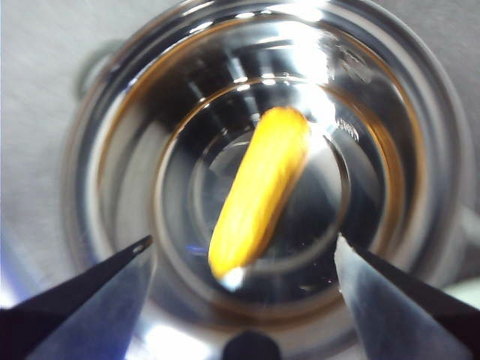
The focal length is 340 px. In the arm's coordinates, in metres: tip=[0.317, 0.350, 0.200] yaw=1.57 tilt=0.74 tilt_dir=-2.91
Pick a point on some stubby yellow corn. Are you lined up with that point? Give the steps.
Stubby yellow corn: at (271, 169)
Going straight down, the gripper lands at: (285, 275)
Offset right in the picture ≈ 0.001 m
Offset up in the picture ≈ 0.065 m
Picture right, in the arm's axes = (cos(yaw), sin(yaw)) = (cos(1.57), sin(1.57)) = (0.001, 1.000)
Picture up, in the arm's axes = (-sin(yaw), cos(yaw)) = (-1.000, 0.001)
Move = offset right · picture right + offset up · picture up = 0.001 · (0.001, 1.000) + 0.065 · (-1.000, 0.001) = (-0.065, 0.001) m
Goal = tip + move = (0.317, 0.350) + (-0.065, 0.001) = (0.252, 0.351) m
Distance to move = √((-0.065)² + 0.001²) = 0.065 m
Lined up (within 0.02 m)? 0.065 ≥ 0.02, so no
